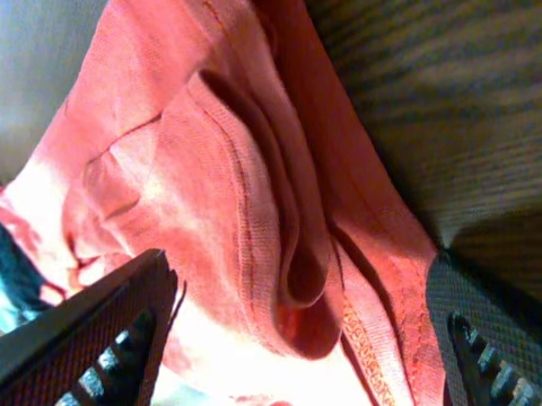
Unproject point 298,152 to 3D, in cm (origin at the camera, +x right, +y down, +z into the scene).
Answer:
(0.8, -1.5, 10.7)

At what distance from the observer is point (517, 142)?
0.219 ft

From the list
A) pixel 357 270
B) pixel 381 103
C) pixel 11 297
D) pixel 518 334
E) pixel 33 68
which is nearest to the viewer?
pixel 518 334

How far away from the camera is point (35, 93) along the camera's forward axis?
293 mm

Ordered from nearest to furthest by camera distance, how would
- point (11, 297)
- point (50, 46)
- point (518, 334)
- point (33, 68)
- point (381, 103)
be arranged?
point (518, 334), point (381, 103), point (50, 46), point (33, 68), point (11, 297)

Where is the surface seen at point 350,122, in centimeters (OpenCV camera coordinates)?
(2.1, -2.1, 9.4)

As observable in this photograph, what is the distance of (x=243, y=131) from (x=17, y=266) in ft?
2.447

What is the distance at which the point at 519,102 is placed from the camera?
64 millimetres

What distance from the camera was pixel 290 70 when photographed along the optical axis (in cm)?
10.2

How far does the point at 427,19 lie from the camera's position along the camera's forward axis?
71mm

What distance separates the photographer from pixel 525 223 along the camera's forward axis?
0.072 meters

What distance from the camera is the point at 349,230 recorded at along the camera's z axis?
0.356 feet

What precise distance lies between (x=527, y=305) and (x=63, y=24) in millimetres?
240

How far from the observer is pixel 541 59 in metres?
0.059

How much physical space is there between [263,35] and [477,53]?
5.6 centimetres

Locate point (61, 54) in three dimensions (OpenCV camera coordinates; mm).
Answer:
(-121, -87, 223)

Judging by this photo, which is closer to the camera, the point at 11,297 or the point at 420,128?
the point at 420,128

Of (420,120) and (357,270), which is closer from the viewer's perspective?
(420,120)

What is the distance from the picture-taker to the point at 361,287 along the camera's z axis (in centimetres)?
11.2

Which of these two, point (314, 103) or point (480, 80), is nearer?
point (480, 80)

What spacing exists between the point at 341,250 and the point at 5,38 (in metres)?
0.320

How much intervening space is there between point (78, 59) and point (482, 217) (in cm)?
21.5

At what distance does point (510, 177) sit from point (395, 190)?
0.028 m
